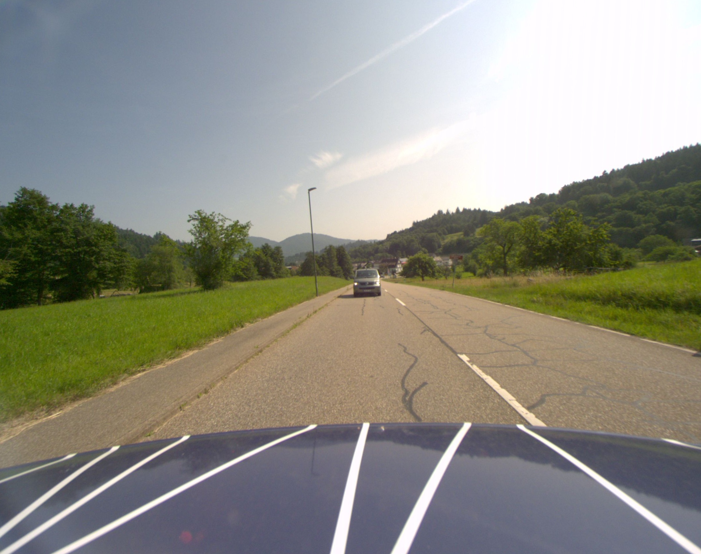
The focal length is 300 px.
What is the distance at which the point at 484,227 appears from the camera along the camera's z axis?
45.3 meters

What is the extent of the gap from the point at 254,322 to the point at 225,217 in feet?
60.5

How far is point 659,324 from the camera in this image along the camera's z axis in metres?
6.74

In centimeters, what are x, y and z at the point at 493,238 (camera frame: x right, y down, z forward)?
(2281, -601, 4607)

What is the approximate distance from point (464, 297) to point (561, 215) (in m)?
28.4

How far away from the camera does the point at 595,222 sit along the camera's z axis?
31463 millimetres

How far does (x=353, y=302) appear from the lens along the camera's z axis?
56.4 feet

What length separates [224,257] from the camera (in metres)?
22.7

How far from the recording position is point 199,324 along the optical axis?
9.42m

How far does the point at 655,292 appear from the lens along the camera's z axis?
7.58 m

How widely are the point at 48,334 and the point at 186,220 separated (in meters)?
18.0

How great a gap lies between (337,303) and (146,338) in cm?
1049

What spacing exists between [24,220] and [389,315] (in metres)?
57.3

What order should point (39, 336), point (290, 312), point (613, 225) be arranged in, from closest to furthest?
point (39, 336), point (290, 312), point (613, 225)

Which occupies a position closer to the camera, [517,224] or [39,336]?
[39,336]

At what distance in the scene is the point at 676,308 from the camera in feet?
22.7

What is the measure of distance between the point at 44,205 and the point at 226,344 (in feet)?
179

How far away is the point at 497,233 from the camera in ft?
146

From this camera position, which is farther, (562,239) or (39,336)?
(562,239)

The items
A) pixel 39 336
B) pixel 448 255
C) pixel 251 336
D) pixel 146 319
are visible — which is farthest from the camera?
pixel 448 255

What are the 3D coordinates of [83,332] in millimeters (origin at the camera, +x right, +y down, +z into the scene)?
(-7760, 1625, 9253)

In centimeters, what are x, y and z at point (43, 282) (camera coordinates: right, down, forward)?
(-4288, 77, 4471)

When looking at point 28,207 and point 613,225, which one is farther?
point 28,207
